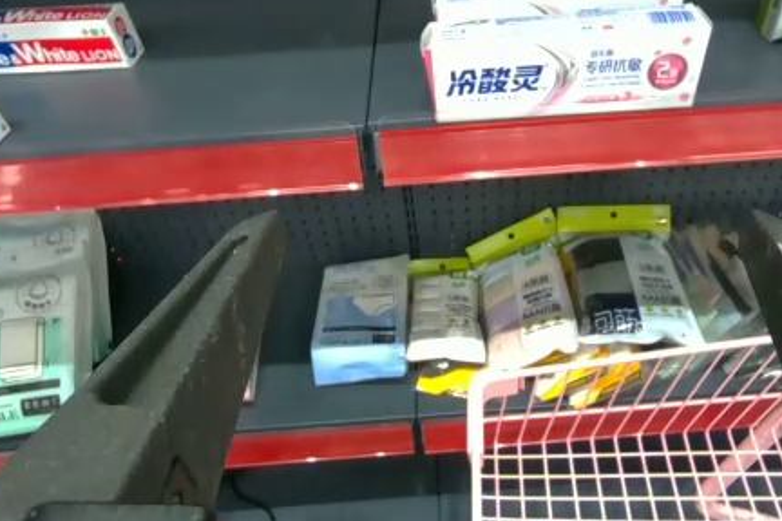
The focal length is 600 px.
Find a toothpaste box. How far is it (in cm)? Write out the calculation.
Location: (57, 38)
Edges: (12, 10), (15, 72)
Size in the image = sqrt((15 - 12)**2 + (72 - 10)**2) = 62 px
Real size ~ 5.0 cm
Depth = focal length * real size / size in the image = 600 * 5.0 / 62 = 48.4 cm
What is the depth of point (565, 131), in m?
0.428
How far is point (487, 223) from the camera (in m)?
0.888
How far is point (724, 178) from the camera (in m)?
0.876
